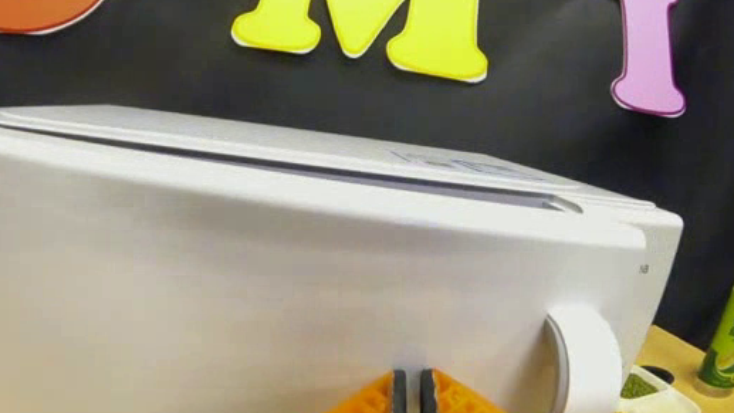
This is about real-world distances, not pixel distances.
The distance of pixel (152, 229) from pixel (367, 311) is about 7.2 cm.
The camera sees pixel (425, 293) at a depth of 14.0 cm.
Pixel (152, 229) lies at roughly 12.6 cm from the camera.
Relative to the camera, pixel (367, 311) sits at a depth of 13.9 cm.
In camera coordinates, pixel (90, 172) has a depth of 12.1 cm.
